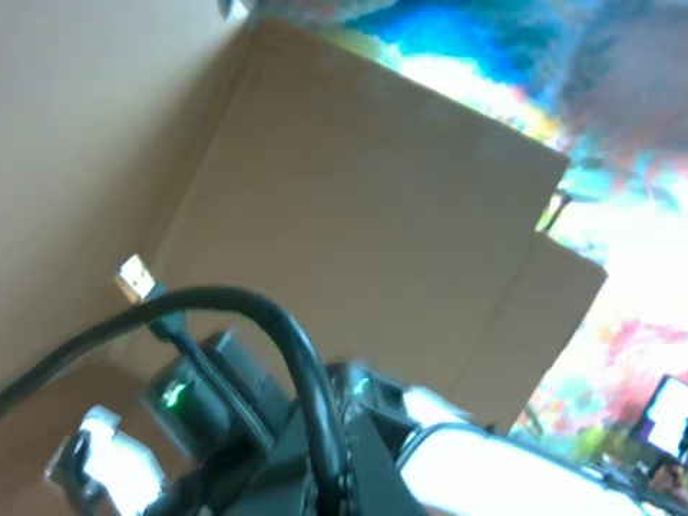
Question: how far is the spot at 381,37 from the spot at 78,241 in real life
Answer: 2.01m.

Question: How much extra depth does the spot at 681,83 have over the spot at 515,366?
Answer: 1.25m.

Question: Estimate the distance that separates the spot at 202,134 and the spot at 601,450.
Answer: 2.40m.

